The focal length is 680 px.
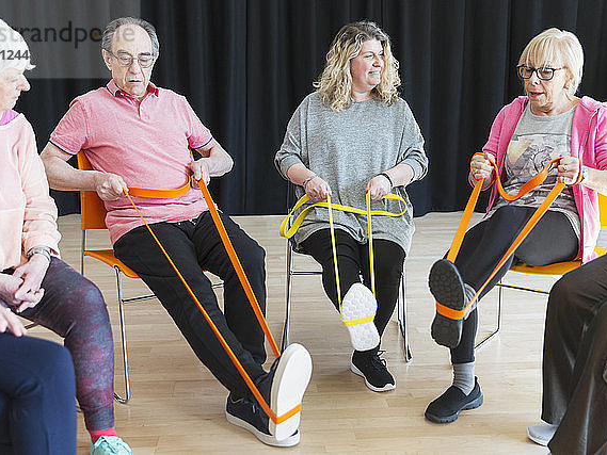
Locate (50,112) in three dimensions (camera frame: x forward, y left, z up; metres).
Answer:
(4.74, 1.77, 0.81)

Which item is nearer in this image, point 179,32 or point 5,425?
point 5,425

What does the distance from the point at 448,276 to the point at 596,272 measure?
0.40m

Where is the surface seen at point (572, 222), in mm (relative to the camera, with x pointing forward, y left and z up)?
(2153, -851, 17)

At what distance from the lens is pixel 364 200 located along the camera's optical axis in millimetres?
2429

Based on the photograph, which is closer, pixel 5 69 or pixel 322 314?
pixel 5 69

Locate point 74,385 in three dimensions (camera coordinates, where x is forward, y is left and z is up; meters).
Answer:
(1.49, 0.50, -0.35)

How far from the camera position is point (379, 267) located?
7.43ft

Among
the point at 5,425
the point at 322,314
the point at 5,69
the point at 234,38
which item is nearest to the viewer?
the point at 5,425

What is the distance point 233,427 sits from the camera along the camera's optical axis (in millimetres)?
2050

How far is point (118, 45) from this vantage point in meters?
2.23

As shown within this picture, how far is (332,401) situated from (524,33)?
359 centimetres

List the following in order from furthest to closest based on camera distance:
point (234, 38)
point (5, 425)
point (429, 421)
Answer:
point (234, 38)
point (429, 421)
point (5, 425)

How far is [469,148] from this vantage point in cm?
504

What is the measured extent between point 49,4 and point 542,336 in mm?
3777

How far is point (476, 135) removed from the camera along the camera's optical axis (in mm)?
5023

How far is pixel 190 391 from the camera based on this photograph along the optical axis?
2289 mm

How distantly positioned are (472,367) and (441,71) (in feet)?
10.6

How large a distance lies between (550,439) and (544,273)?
577mm

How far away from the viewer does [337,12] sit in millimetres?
4720

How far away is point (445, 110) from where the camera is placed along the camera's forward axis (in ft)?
16.2

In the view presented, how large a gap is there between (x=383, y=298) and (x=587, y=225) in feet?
2.24

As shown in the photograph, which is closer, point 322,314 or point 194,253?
point 194,253
